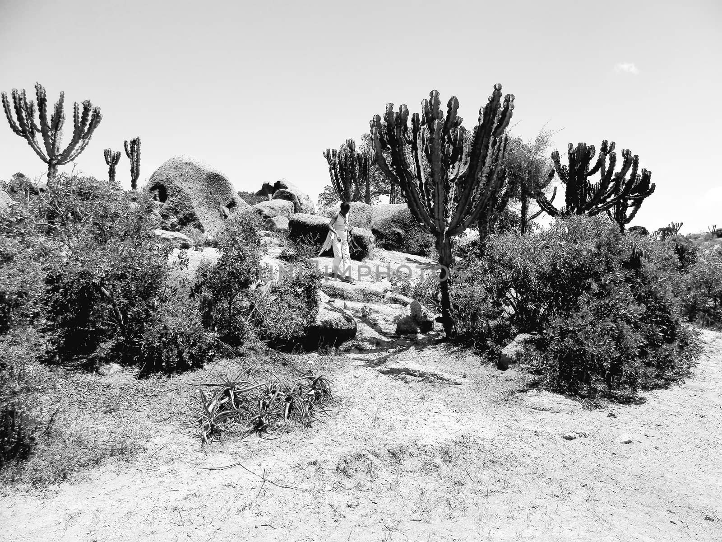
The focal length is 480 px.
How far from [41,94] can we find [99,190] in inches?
460

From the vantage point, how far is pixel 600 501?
390cm

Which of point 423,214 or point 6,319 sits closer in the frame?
point 6,319

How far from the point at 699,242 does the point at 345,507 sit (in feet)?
49.3

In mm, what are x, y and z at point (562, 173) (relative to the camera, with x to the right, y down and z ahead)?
(6944, -3351, 16656)

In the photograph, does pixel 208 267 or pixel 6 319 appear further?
pixel 208 267

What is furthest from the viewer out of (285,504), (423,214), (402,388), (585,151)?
(585,151)

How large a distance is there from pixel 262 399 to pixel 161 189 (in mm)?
8809

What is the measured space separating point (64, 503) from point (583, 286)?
6443 millimetres

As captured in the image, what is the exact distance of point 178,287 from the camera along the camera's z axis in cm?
709

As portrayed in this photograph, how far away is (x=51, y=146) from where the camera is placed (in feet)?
52.8

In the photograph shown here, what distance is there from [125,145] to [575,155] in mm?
19612

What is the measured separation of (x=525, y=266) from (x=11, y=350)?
6.20 m

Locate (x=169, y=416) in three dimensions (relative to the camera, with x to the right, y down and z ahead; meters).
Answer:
(-2.07, 1.57, 5.21)

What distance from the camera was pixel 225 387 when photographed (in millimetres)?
5262

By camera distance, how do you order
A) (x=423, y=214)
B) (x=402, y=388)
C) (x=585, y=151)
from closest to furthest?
(x=402, y=388)
(x=423, y=214)
(x=585, y=151)

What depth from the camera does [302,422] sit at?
16.8 ft

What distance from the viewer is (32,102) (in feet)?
51.5

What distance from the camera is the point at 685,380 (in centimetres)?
654

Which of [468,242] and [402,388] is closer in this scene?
[402,388]

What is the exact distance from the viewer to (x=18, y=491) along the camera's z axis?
3791 millimetres

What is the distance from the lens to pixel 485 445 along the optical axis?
4773 millimetres

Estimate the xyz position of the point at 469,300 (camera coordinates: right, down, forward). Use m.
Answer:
(1.78, 0.49, 7.94)
